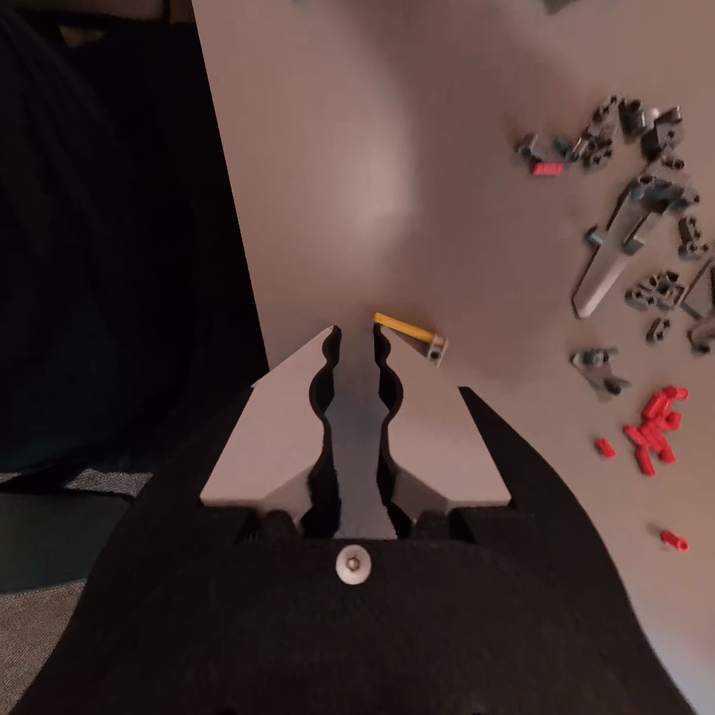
From the viewpoint of this photo, pixel 505,289 is 164 mm away.
The z-distance from the camera to pixel 649,586 is 167 mm.
A straight line from pixel 89,305 to pixel 335,254 would be 154 mm long.
